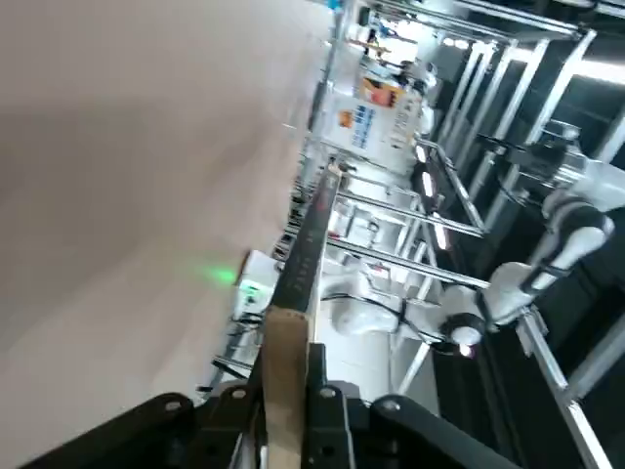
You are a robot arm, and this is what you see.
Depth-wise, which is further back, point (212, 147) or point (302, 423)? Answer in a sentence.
Seen from the camera, of point (212, 147) and point (302, 423) the further one is point (212, 147).
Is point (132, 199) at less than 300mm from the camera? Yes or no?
No
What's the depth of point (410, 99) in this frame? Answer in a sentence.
Along the camera's viewing axis, point (410, 99) is 1267mm out.
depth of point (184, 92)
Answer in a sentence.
The photo places point (184, 92) at a depth of 466mm.
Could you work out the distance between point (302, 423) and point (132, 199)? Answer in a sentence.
The actual distance between point (302, 423) and point (132, 199) is close to 377mm.
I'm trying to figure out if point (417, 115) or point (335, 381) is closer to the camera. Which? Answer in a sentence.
The nearer to the camera, of point (417, 115) and point (335, 381), is point (335, 381).
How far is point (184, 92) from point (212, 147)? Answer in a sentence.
The direct distance between point (184, 92) and point (212, 147) works out to 148mm.
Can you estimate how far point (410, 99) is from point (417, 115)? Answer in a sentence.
The direct distance between point (417, 115) and point (410, 99) works out to 60mm.
